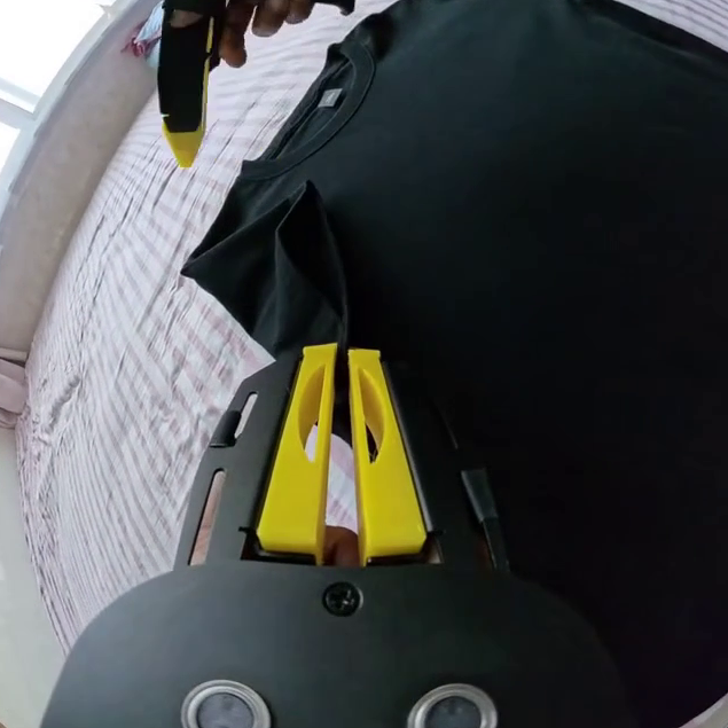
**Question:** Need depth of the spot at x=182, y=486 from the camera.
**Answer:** 40.8 cm.

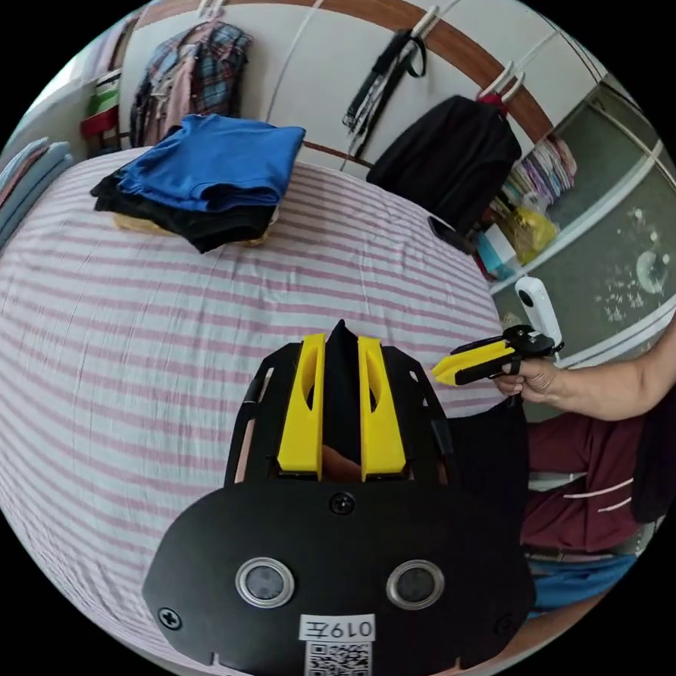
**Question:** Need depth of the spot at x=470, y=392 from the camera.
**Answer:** 38.7 cm.

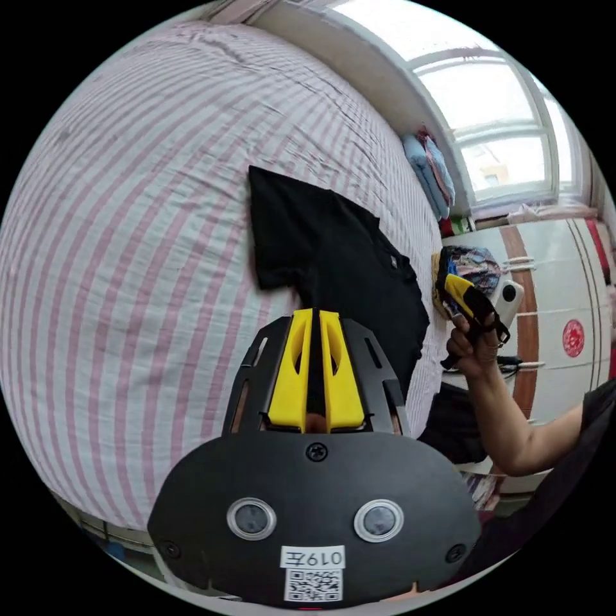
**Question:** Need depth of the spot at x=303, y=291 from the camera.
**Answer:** 35.7 cm.

